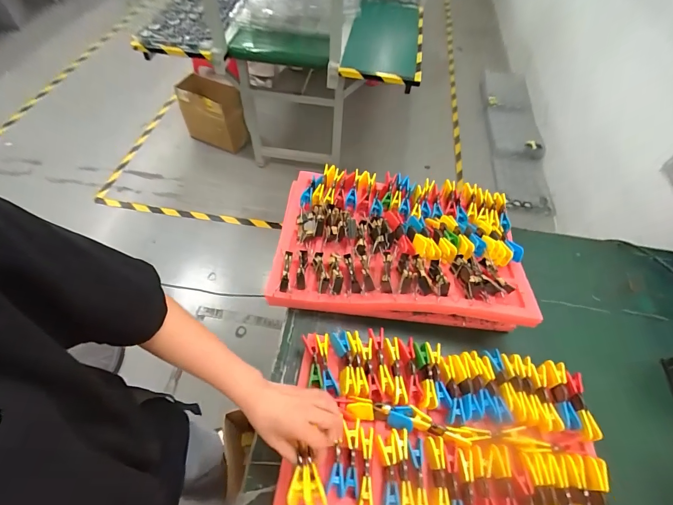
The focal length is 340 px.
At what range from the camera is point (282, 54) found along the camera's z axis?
1.34 m

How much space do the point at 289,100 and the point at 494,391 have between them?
158.6 centimetres

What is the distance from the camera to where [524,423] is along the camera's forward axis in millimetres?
548

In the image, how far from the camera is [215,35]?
142.4 centimetres

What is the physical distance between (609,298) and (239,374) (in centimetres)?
80.2

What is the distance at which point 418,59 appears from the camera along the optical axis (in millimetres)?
1273

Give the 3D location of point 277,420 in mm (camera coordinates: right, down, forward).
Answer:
(-75, 215, 431)

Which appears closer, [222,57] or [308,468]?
[308,468]

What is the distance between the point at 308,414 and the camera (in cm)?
43.9

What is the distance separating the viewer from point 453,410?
21.87 inches

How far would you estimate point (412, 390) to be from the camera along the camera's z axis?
0.57 metres

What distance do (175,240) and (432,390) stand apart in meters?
1.65

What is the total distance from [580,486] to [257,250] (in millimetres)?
1542

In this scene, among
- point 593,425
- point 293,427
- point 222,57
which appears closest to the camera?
point 293,427

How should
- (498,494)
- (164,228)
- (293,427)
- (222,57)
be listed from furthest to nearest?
1. (164,228)
2. (222,57)
3. (498,494)
4. (293,427)

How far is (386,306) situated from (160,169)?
88.13 inches

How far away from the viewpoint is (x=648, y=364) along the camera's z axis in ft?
2.32

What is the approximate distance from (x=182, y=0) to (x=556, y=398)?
2.13 meters

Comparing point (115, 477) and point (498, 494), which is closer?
point (115, 477)

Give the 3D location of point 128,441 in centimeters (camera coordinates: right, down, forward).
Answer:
(-20.7, 18.8, 33.5)

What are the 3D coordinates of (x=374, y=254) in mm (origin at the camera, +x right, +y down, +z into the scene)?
(77, 4, 694)

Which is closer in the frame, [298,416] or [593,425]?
[298,416]

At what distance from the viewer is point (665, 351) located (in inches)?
27.75
